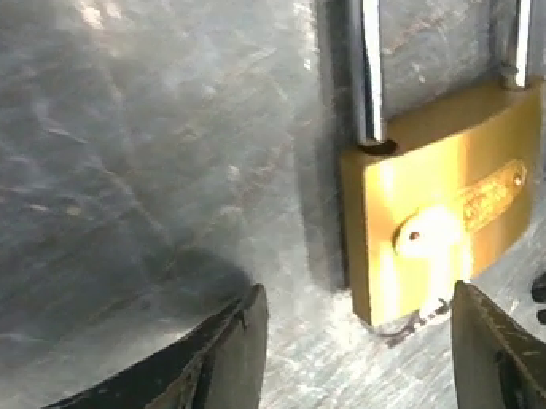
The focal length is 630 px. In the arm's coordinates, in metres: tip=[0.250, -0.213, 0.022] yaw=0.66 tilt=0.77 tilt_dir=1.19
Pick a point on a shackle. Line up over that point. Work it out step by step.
Shackle: at (366, 80)
Spot straight below the gripper: (314, 268)
Error right in the image ≈ 0.011 m
Error up in the image ≈ 0.050 m
Image right, in the arm's axes = (cos(yaw), sin(yaw)) = (cos(0.66), sin(0.66)) = (0.790, 0.613)
Image up, in the arm's axes = (-sin(yaw), cos(yaw)) = (-0.613, 0.790)
Move = error right · image right + error up · image up = 0.011 · (0.790, 0.613) + 0.050 · (-0.613, 0.790) = (-0.022, 0.046) m
Target = tip + move = (0.250, -0.213) + (-0.022, 0.046) = (0.228, -0.167) m
Distance to move = √((-0.022)² + 0.046²) = 0.051 m
Lined up already (within 0.02 m)? 0.051 ≥ 0.02, so no
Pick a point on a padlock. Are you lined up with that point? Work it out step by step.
Padlock: at (438, 180)
Spot straight below the gripper: (314, 268)
Error right in the image ≈ 0.026 m
Error up in the image ≈ 0.024 m
Image right, in the arm's axes = (cos(yaw), sin(yaw)) = (cos(0.66), sin(0.66)) = (0.790, 0.613)
Image up, in the arm's axes = (-sin(yaw), cos(yaw)) = (-0.613, 0.790)
Move = error right · image right + error up · image up = 0.026 · (0.790, 0.613) + 0.024 · (-0.613, 0.790) = (0.006, 0.035) m
Target = tip + move = (0.250, -0.213) + (0.006, 0.035) = (0.256, -0.178) m
Distance to move = √(0.006² + 0.035²) = 0.036 m
Lined up (within 0.02 m)? 0.036 ≥ 0.02, so no
